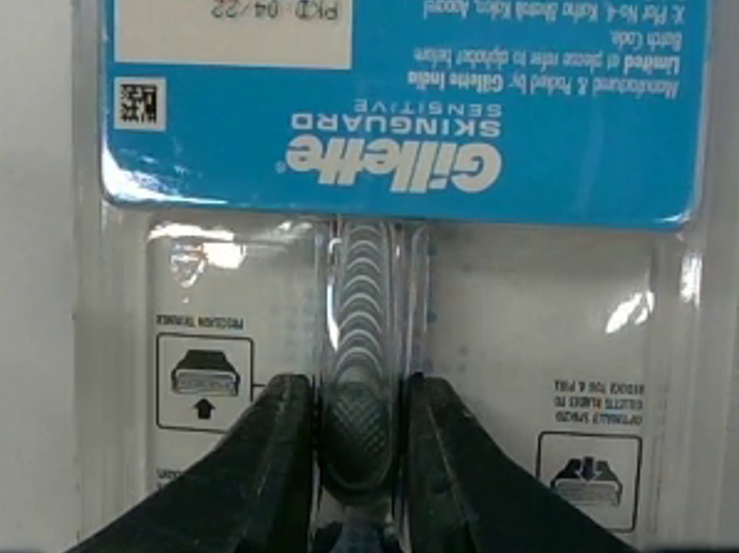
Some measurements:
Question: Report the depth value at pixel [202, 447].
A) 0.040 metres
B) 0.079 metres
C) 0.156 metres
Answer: C

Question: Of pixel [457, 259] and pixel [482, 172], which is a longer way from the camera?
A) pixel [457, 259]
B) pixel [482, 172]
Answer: A

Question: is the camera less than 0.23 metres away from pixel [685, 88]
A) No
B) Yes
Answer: B

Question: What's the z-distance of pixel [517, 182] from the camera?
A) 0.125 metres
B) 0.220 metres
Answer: A

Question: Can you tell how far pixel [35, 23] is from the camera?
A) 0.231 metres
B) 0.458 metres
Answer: B

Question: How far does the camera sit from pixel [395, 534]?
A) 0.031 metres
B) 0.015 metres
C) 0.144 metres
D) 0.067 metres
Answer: C

